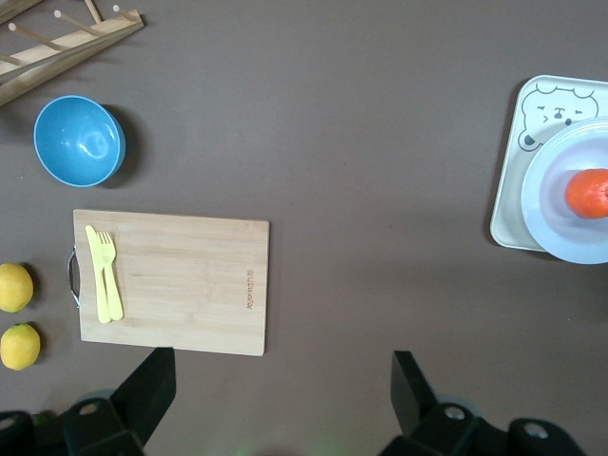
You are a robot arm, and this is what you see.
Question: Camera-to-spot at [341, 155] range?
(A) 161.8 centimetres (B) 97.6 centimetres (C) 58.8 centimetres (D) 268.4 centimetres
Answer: C

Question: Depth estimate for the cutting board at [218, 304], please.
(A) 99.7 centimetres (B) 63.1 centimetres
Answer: B

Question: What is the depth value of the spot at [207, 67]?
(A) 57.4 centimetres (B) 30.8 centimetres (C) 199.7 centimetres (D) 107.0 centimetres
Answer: A

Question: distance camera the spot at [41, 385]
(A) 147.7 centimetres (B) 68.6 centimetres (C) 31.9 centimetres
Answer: B

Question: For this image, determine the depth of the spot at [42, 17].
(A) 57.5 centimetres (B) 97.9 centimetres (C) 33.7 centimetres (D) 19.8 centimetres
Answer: A

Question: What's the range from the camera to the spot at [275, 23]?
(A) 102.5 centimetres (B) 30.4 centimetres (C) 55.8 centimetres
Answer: C

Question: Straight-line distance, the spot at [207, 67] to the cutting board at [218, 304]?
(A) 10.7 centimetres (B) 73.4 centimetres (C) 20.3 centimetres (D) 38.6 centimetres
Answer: D

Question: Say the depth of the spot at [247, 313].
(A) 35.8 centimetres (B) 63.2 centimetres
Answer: B

